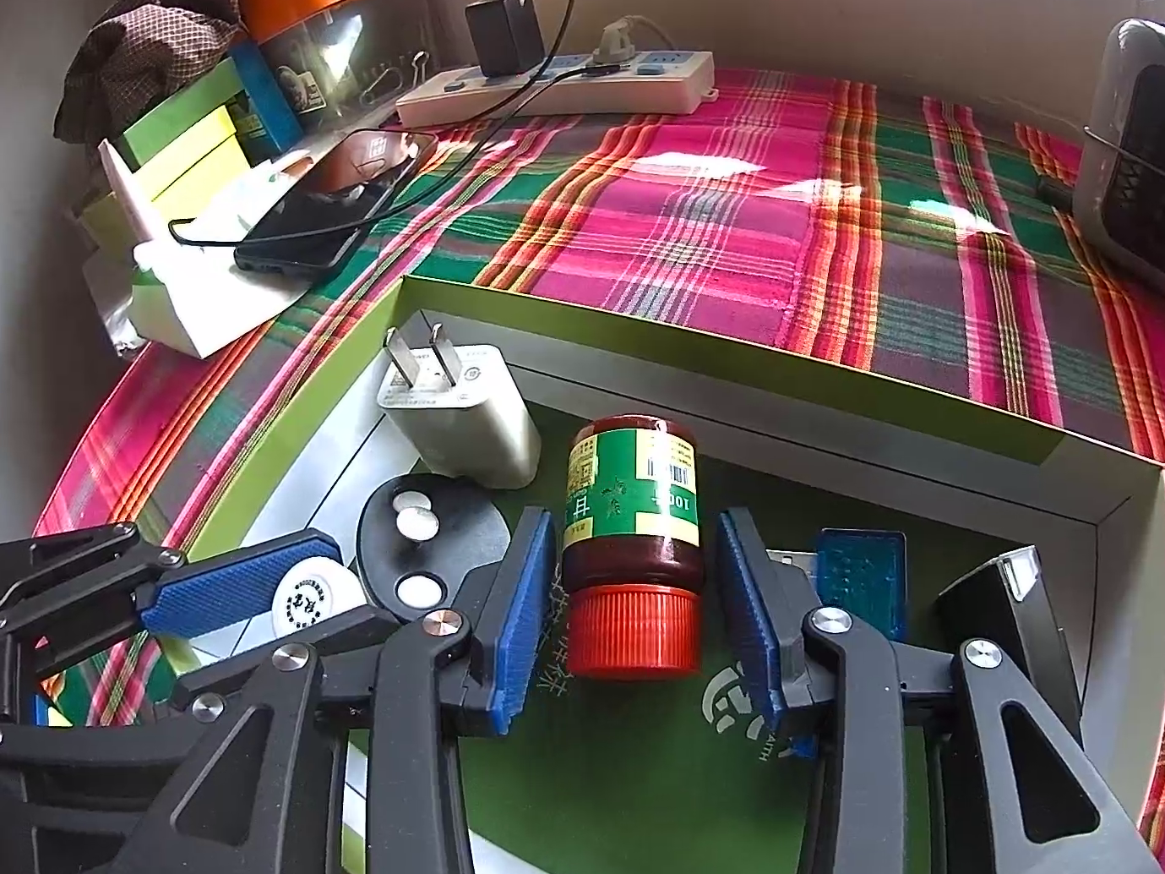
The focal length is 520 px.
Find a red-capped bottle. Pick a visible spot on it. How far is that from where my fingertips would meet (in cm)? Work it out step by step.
Where the fingertips would meet: pixel (634, 535), depth ≈ 12.9 cm
Red-capped bottle: pixel (631, 525), depth ≈ 10.5 cm
Ahead = object depth − fingertip depth = 10.5 − 12.9 = -2.4 cm
Right of the fingertips ≈ -0.1 cm
Down from the fingertips ≈ -0.9 cm
Total distance = √(ahead² + right² + down²) = √((-2.4)² + (-0.1)² + (-0.9)²) = 2.6 cm
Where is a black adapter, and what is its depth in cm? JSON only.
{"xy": [504, 29], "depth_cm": 30.5}
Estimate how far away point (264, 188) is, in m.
0.256
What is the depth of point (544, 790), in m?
0.093
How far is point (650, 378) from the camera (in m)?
0.144
